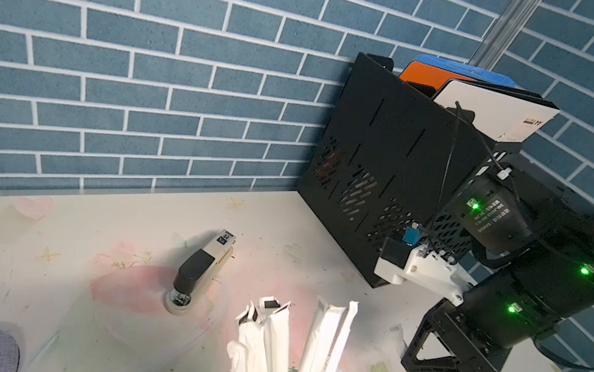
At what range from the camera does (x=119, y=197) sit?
50.9cm

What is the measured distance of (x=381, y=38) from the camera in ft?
2.118

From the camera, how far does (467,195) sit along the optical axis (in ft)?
1.100

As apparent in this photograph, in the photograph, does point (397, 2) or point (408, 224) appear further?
point (397, 2)

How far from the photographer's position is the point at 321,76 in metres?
0.627

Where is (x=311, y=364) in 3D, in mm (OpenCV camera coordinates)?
(8, 101, 206)

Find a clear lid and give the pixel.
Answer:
(129, 343)

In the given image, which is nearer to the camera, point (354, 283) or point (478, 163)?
point (478, 163)

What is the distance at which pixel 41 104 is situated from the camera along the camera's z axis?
0.404 meters

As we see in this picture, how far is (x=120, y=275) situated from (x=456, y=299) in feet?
1.276

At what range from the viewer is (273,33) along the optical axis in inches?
20.92

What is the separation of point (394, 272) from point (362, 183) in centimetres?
23.0

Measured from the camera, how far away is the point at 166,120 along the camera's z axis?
516 mm

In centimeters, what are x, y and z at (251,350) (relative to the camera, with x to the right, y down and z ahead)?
(-2.6, 8.8, 18.8)

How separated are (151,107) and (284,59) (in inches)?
8.81

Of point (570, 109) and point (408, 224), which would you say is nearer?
point (408, 224)

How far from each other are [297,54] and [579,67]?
1.588 ft

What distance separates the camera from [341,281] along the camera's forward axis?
59.9 cm
